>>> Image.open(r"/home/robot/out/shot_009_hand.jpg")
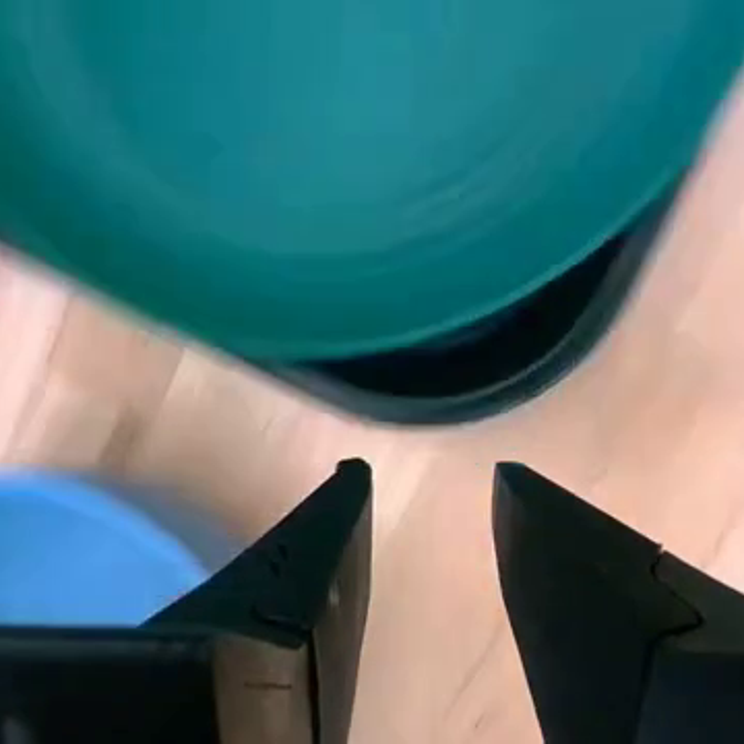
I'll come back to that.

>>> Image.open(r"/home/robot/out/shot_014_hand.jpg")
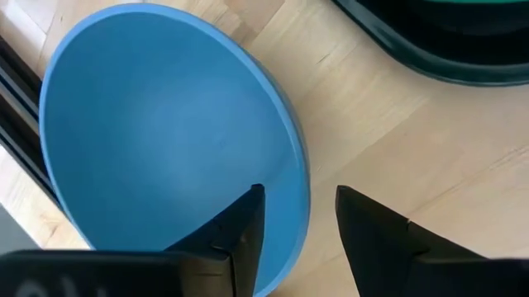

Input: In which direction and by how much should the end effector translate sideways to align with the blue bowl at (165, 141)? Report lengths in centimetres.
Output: 7.7 to the left
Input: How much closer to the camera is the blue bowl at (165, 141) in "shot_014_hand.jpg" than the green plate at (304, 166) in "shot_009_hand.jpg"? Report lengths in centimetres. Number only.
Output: 2.8
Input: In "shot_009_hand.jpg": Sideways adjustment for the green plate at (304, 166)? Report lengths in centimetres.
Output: 2.4 to the left
